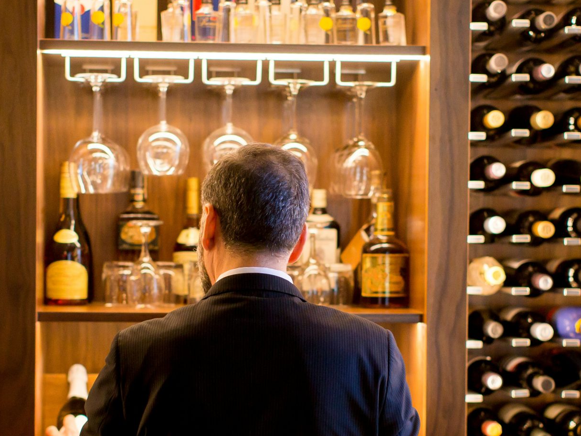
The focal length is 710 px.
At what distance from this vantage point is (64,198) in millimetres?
2424

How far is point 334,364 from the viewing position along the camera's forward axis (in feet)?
4.10

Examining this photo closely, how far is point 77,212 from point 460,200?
1.29 m

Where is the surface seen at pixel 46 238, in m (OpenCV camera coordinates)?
(-0.83, 0.07, 2.39)

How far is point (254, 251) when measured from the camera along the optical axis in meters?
1.30

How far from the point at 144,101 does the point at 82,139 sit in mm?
299

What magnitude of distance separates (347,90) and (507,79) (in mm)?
528

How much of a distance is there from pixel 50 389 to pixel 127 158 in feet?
2.75

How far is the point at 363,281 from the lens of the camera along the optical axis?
7.59 feet

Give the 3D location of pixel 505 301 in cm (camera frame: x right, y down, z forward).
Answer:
(77, 30, 257)

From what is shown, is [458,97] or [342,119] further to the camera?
[342,119]

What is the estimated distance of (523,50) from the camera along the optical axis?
2.49 meters

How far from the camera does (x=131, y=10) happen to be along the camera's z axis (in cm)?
229

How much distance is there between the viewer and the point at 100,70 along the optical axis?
7.89ft

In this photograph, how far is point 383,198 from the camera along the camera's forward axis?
2396 millimetres

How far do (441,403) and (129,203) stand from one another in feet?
4.13

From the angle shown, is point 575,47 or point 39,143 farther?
point 575,47

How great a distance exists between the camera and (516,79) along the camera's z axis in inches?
90.6

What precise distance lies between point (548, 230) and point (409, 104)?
0.61 meters

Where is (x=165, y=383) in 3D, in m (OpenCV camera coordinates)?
(-0.22, 0.29, 1.23)

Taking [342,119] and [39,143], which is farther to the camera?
[342,119]
